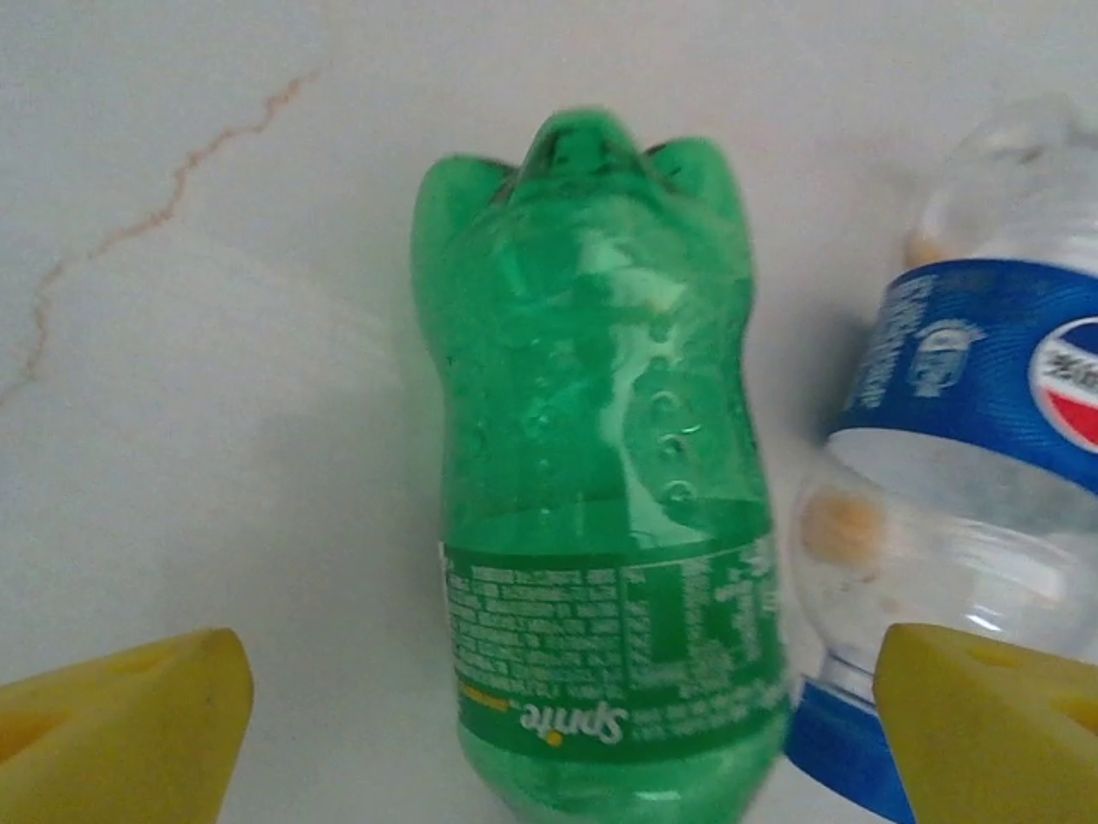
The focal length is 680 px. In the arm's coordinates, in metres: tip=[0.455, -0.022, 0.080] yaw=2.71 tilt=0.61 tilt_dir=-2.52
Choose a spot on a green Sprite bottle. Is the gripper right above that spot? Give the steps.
Green Sprite bottle: pixel (592, 515)
Spot straight below the gripper: (554, 656)
Offset right in the image ≈ 0.005 m
Offset up in the image ≈ 0.020 m
Image right, in the arm's axes = (cos(yaw), sin(yaw)) = (cos(2.71), sin(2.71)) = (-0.908, 0.418)
Image up, in the arm's axes = (-sin(yaw), cos(yaw)) = (-0.418, -0.908)
Move = offset right × image right + offset up × image up = 0.005 × (-0.908, 0.418) + 0.020 × (-0.418, -0.908) = (-0.013, -0.016) m
Goal = tip + move = (0.455, -0.022) + (-0.013, -0.016) = (0.442, -0.038) m
Distance to move = √((-0.013)² + (-0.016)²) = 0.021 m
Lined up (within 0.02 m)? 0.021 ≥ 0.02, so no
